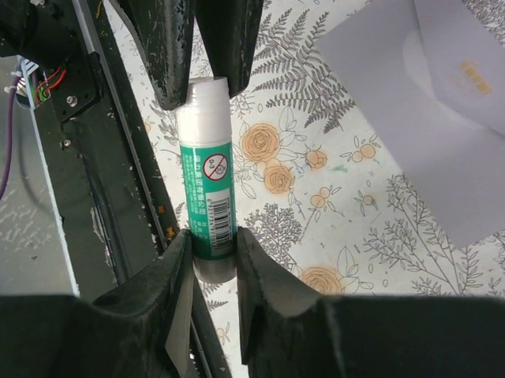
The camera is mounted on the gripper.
* **the glue stick real-world length (meters):** 0.080
* **breadth of the glue stick (meters):** 0.018
* **depth of the glue stick (meters):** 0.116
